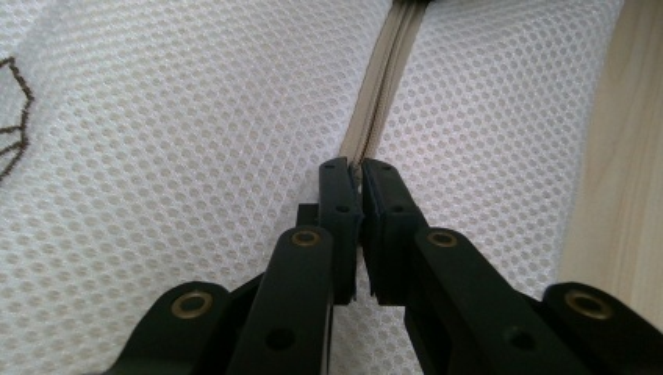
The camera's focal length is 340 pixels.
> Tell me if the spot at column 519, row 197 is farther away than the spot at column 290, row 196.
Yep
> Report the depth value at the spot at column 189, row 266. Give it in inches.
3.9 inches
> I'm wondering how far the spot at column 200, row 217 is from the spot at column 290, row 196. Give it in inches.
1.2 inches
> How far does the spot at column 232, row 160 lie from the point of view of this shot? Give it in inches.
4.5 inches
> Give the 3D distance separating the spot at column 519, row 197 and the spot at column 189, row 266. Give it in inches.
4.5 inches
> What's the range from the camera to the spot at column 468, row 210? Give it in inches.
4.3 inches
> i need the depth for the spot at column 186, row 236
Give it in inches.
4.2 inches
